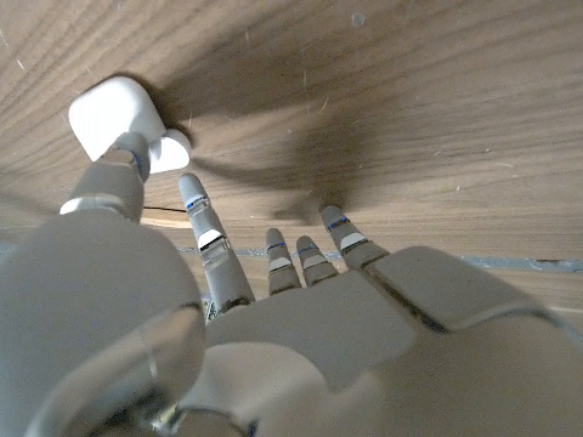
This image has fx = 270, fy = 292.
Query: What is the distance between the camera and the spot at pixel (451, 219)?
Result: 19.0 cm
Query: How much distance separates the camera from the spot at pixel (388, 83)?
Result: 11.7 cm
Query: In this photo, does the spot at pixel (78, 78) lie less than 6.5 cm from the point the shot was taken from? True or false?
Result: false
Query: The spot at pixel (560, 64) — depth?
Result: 10.5 cm
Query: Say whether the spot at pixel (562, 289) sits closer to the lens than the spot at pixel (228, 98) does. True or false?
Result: false
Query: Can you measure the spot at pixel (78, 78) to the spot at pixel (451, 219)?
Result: 23.5 cm
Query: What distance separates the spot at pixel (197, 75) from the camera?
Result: 12.4 cm
